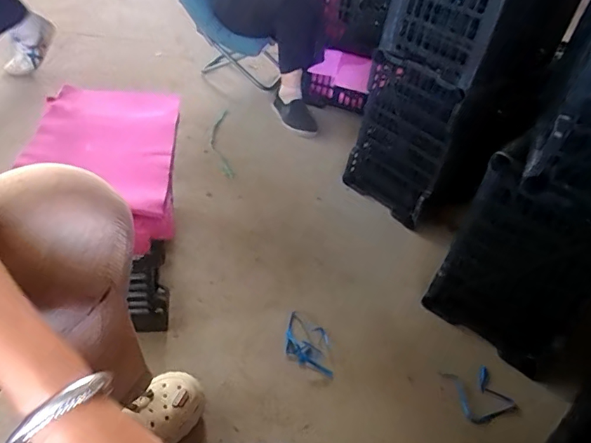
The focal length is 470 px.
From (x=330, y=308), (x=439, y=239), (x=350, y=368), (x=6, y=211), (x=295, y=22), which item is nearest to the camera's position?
(x=6, y=211)

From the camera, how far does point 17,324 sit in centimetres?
31.7

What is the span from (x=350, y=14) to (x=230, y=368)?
1.071 meters

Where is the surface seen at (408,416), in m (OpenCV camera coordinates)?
(0.194, 0.334, 0.808)

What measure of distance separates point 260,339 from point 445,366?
1.153ft

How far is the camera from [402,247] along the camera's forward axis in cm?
111.9

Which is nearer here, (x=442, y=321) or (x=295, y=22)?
(x=442, y=321)

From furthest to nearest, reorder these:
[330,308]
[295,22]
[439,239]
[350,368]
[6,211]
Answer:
[295,22] → [439,239] → [330,308] → [350,368] → [6,211]

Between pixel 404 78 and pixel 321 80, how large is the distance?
501 millimetres

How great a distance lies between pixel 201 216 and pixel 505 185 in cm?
66.6

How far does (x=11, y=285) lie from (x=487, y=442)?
756 millimetres

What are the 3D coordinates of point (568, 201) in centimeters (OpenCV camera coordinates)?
(39.0, -2.9, 67.5)

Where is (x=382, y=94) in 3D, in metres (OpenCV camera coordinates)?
(0.202, -0.295, 1.091)

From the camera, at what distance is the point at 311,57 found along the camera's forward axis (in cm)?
141.5

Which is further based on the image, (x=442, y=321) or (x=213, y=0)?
(x=213, y=0)

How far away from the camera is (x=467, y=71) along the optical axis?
89.6 cm

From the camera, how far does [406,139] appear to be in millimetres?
1092

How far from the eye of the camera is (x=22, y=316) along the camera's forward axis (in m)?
0.325

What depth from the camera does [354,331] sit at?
36.22 inches

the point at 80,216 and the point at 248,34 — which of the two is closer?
the point at 80,216

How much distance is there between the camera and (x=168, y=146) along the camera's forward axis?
0.821 metres

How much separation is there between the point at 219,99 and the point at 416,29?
0.768 meters

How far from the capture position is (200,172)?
49.62 inches
